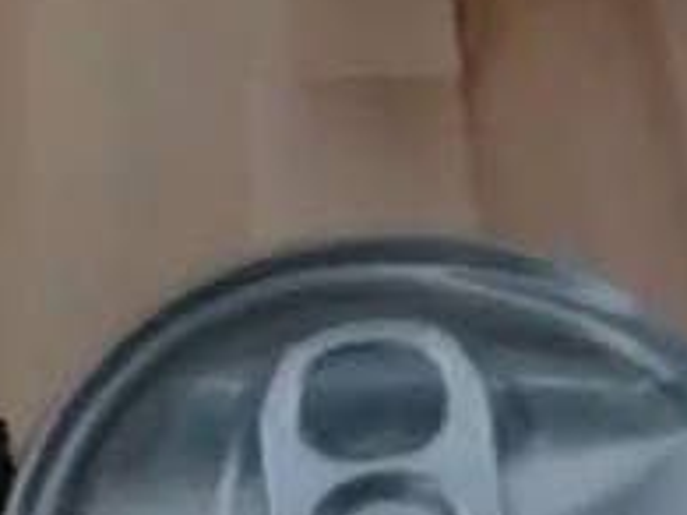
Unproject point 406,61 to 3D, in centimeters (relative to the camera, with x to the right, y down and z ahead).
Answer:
(1.3, -4.2, 24.7)

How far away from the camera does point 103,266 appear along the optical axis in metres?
0.219

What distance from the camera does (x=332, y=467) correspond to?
0.079 metres

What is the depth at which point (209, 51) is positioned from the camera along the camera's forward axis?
0.802 ft

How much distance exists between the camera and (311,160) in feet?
0.767

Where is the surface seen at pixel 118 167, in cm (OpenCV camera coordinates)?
(-4.6, -1.8, 23.0)

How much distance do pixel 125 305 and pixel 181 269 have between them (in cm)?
1.3

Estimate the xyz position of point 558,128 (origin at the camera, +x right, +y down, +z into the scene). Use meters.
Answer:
(0.044, -0.027, 0.242)

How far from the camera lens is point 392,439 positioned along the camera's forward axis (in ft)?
0.265

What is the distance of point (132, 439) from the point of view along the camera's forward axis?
82 millimetres

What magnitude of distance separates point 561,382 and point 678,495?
11 millimetres

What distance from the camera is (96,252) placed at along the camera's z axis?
22.1 cm

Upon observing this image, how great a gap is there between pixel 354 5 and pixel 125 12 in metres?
0.050

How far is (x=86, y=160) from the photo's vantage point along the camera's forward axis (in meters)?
0.230

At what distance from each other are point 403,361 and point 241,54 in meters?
0.171

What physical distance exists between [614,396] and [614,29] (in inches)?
7.29

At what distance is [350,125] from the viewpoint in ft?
0.783
